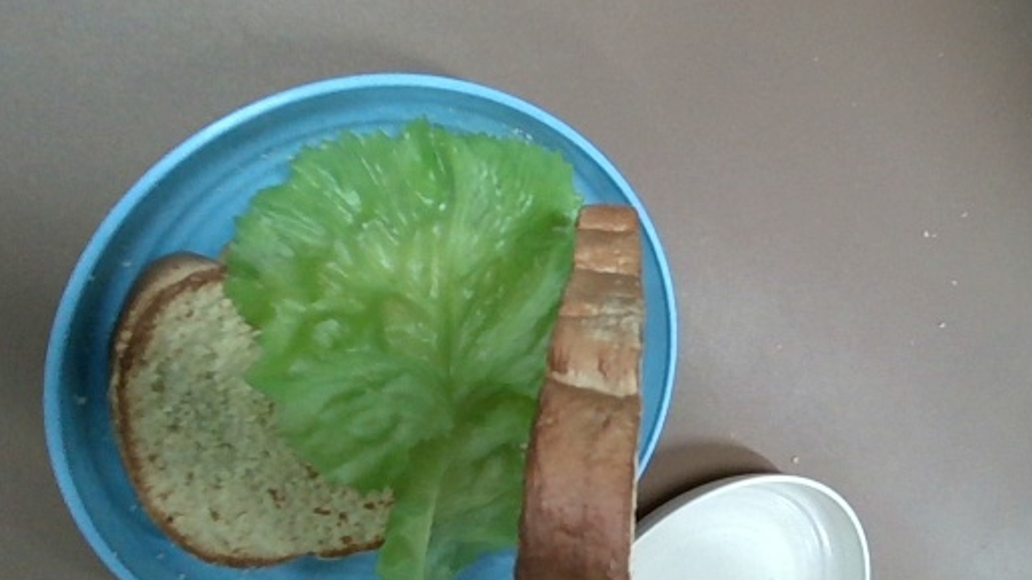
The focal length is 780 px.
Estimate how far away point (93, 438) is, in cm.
21.9
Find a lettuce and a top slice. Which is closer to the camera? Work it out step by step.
Lettuce: at (402, 352), depth ≈ 19.0 cm
Top slice: at (581, 492), depth ≈ 12.2 cm
Depths: 12.2 < 19.0
Answer: top slice
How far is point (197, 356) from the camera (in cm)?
21.6
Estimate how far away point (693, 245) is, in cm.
32.7
